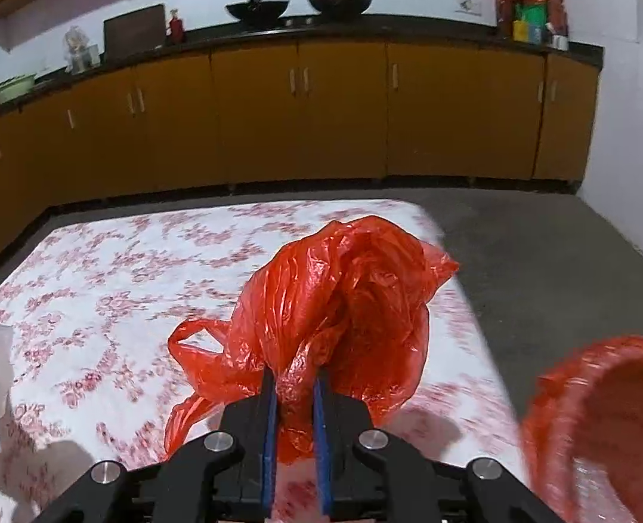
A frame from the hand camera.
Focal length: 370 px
How distant is the red plastic bag near x=343, y=308 from pixel x=6, y=209? In centimetres, please. A rough figure will do. Reply in plain English.
=> The red plastic bag near x=343, y=308 lies at a distance from pixel x=6, y=209 of about 206 cm.
Need depth of the red plastic bag near x=343, y=308 from the camera. In centimetres, please. A rough figure will do. Reply in plain English.
=> The range from the camera to the red plastic bag near x=343, y=308 is 11 cm.
Estimate the camera's range to pixel x=6, y=209. In centimetres, please. A rough figure will do. Reply in plain English.
=> Along the camera's viewing axis, pixel x=6, y=209 is 137 cm out.
For the log: distance between pixel x=161, y=138 and pixel x=550, y=411? In centimetres, please. A rough figure will do. Reply in plain English.
=> From pixel x=161, y=138 to pixel x=550, y=411 it is 177 cm.
Give me the depth of pixel x=550, y=411. In centimetres, please. A rough figure will do. Reply in plain English.
=> Measured from the camera, pixel x=550, y=411 is 21 cm away.
If I'm looking through this camera, how far away is pixel x=71, y=391? In centimetres, please. A rough figure will do. Reply in plain English.
=> Looking through the camera, pixel x=71, y=391 is about 23 cm away.
